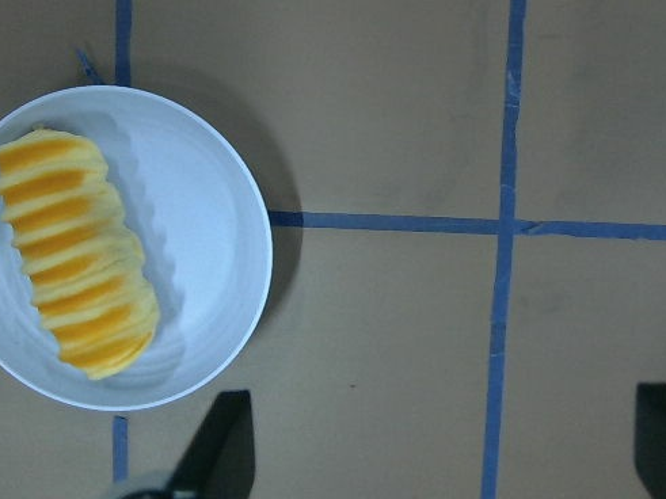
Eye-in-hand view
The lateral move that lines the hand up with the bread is 195 mm left.
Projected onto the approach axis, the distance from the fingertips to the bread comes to 204 mm.
